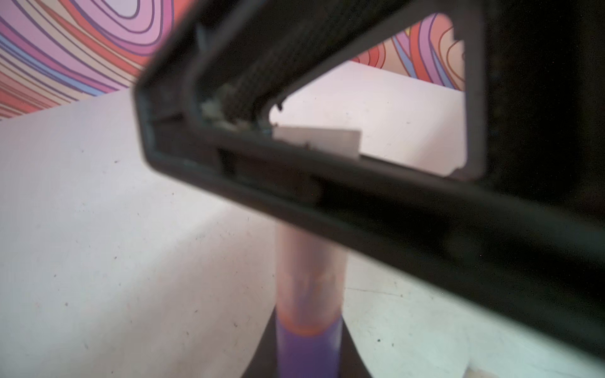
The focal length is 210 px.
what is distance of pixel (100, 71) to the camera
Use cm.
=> Maybe 39.6 cm.
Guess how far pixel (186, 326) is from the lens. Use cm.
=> It's about 14.4 cm away.
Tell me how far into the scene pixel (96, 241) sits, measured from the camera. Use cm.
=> About 18.4 cm.
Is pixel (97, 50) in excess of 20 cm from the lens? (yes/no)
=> yes
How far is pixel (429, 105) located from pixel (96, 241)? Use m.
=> approx 0.501 m
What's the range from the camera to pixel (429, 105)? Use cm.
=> The depth is 39.5 cm.
